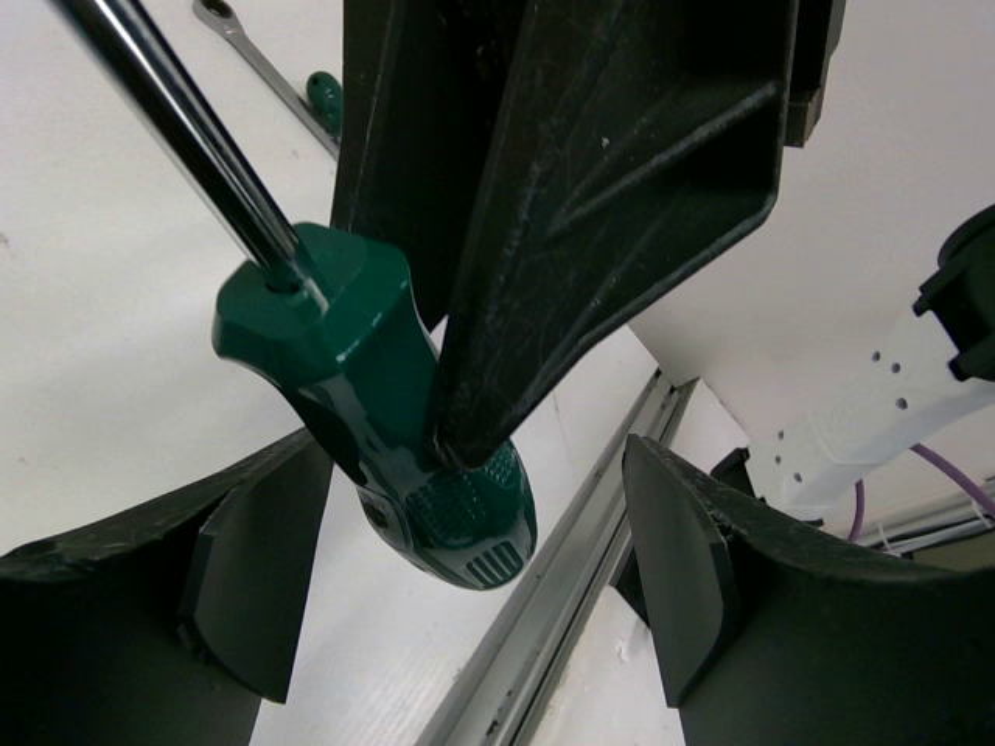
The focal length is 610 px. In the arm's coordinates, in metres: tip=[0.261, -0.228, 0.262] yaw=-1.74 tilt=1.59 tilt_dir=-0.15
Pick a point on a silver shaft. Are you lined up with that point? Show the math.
Silver shaft: pixel (118, 30)
Going straight down, the gripper lands at: (472, 446)
Gap right in the picture ≈ -0.082 m
Gap up in the picture ≈ -0.034 m (measured parallel to the ground, though from here the point appears above the landing spot)
Picture right, in the arm's axes = (cos(yaw), sin(yaw)) = (cos(-1.74), sin(-1.74)) = (-0.168, -0.986)
Picture up, in the arm's axes = (-sin(yaw), cos(yaw)) = (0.986, -0.168)
Move = gap right · picture right + gap up · picture up = -0.082 · (-0.168, -0.986) + (-0.034) · (0.986, -0.168) = (-0.020, 0.087) m
Goal = tip + move = (0.261, -0.228) + (-0.020, 0.087) = (0.241, -0.141) m
Length of the move = √((-0.020)² + 0.087²) = 0.089 m
Lined up (within 0.02 m)? 0.089 ≥ 0.02, so no
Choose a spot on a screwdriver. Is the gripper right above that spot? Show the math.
Screwdriver: pixel (316, 314)
Going straight down, the gripper lands at: (472, 446)
Gap right in the picture ≈ -0.058 m
Gap up in the picture ≈ -0.035 m (measured parallel to the ground, though from here the point appears above the landing spot)
Picture right, in the arm's axes = (cos(yaw), sin(yaw)) = (cos(-1.74), sin(-1.74)) = (-0.168, -0.986)
Picture up, in the arm's axes = (-sin(yaw), cos(yaw)) = (0.986, -0.168)
Move = gap right · picture right + gap up · picture up = -0.058 · (-0.168, -0.986) + (-0.035) · (0.986, -0.168) = (-0.025, 0.063) m
Goal = tip + move = (0.261, -0.228) + (-0.025, 0.063) = (0.236, -0.165) m
Length of the move = √((-0.025)² + 0.063²) = 0.068 m
Lined up (within 0.02 m)? 0.068 ≥ 0.02, so no
